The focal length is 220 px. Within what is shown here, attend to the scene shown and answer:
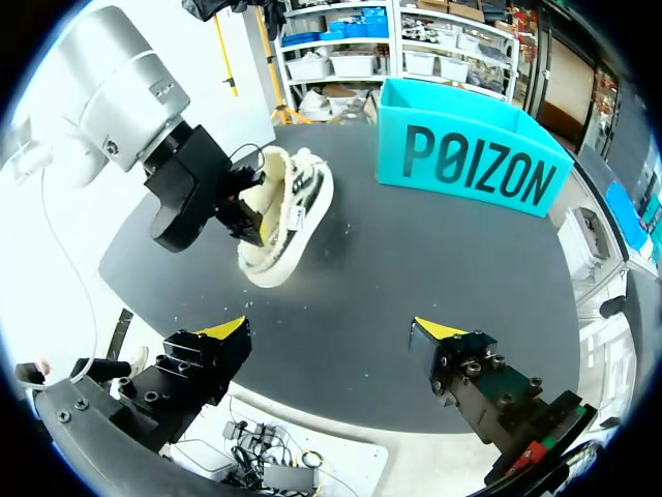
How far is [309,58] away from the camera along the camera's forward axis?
5.087 ft

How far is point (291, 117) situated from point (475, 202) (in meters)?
2.173

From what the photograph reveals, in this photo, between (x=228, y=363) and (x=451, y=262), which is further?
(x=451, y=262)

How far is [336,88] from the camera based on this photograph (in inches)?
77.07

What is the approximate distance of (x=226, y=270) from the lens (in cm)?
32.0

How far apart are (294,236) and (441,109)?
20.13 inches

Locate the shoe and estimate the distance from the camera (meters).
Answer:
(296, 208), 0.283 meters

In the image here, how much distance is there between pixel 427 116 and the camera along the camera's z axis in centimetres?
26.3

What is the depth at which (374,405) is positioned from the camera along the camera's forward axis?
7.49 inches

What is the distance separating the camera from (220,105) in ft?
1.553

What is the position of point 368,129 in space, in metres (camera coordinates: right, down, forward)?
(0.108, -0.327, 0.553)

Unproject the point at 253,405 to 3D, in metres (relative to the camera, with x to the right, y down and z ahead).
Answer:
(-0.100, 0.208, 0.216)

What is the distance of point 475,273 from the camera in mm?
266

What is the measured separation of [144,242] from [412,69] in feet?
7.355

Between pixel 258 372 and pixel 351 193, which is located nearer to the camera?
pixel 258 372

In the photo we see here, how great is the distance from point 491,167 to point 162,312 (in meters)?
0.620

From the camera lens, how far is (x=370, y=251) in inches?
12.26

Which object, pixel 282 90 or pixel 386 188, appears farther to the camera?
pixel 282 90
